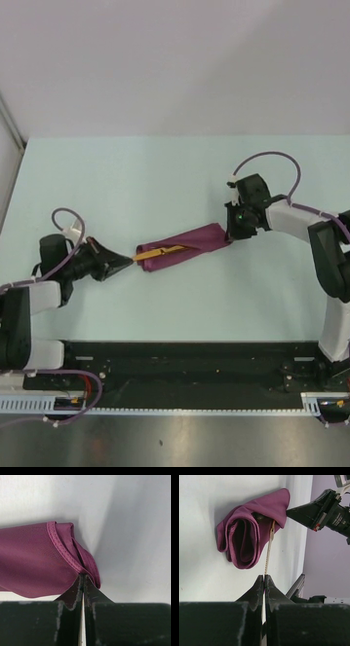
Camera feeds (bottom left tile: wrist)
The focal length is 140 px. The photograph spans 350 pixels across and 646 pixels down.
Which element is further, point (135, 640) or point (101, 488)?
point (101, 488)

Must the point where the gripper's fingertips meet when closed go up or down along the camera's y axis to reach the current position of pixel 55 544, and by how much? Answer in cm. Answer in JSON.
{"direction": "up", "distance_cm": 3.3}

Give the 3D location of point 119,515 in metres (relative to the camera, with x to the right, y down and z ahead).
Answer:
(0.029, -0.038, 0.119)

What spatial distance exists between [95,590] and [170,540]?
0.244ft

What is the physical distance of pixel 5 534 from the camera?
0.146m

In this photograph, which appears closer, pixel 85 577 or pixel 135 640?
pixel 135 640

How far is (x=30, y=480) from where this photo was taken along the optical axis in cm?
13.3

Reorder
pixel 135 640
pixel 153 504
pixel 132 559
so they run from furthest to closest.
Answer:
pixel 132 559, pixel 153 504, pixel 135 640

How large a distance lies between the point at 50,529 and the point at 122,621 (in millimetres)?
113

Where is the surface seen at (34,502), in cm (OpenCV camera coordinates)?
(-5.1, -5.9, 14.0)

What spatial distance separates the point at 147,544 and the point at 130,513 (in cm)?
3.1

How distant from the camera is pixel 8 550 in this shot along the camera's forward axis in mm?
149

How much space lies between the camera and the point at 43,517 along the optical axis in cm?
14.3

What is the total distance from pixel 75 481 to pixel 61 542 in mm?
54

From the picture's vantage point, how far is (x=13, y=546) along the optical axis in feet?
0.473

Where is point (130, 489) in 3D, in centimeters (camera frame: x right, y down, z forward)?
(3.5, -5.6, 10.9)

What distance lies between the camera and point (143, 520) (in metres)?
0.114

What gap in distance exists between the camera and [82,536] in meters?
0.137

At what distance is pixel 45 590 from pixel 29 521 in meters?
0.078

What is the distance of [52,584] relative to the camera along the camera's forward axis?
0.507 feet

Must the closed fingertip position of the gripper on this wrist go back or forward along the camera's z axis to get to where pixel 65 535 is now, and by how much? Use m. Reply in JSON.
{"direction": "back", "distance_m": 0.021}

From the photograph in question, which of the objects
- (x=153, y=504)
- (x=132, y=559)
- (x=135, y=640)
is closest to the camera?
(x=135, y=640)

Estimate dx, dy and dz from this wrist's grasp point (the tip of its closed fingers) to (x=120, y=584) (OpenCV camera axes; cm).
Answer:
(3.8, 0.7, -0.6)

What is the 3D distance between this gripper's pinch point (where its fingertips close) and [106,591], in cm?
3.0

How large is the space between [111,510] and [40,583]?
107mm

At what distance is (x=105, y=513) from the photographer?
0.122 metres
